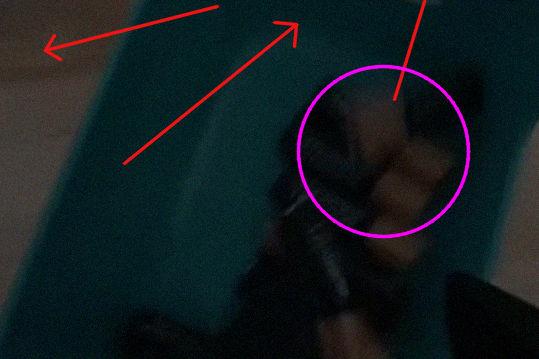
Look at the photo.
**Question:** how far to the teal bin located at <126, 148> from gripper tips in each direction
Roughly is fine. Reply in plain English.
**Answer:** In the end effector's own frame, reaching the teal bin located at <126, 148> takes a move of 6 centimeters to the left, 2 centimeters up and 4 centimeters forward.

